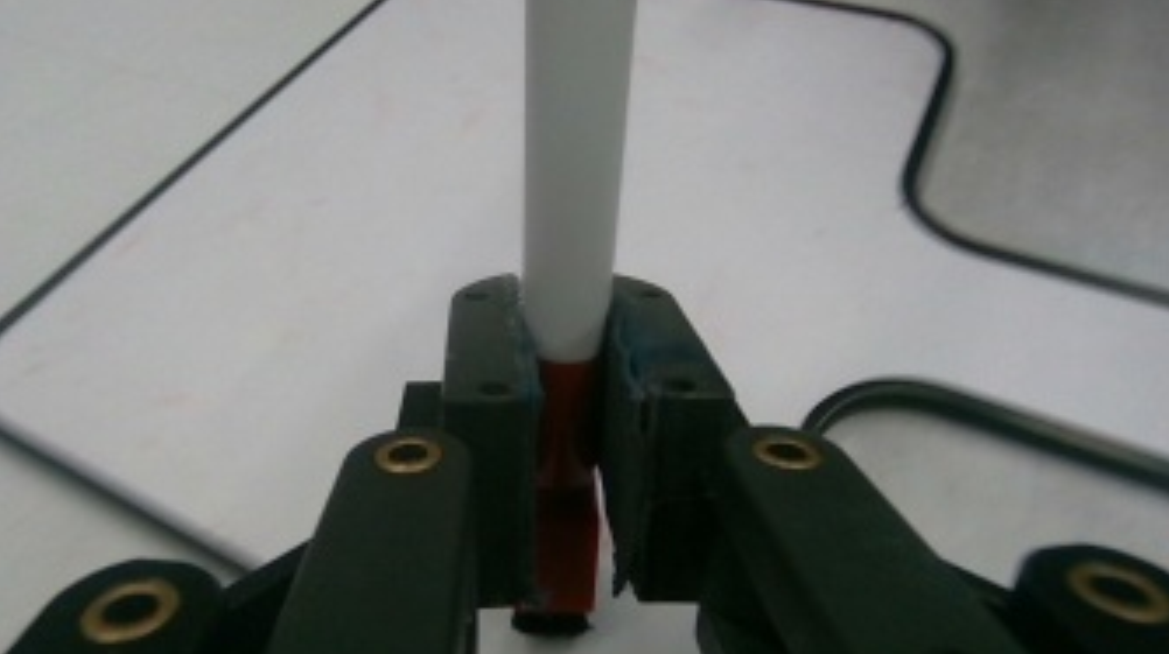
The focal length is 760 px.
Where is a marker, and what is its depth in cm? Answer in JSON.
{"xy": [579, 166], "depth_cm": 8.1}
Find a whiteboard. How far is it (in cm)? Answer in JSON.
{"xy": [299, 288], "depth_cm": 16.2}
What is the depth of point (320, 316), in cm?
15.7
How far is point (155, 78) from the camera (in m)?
0.223
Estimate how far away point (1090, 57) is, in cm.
19.3
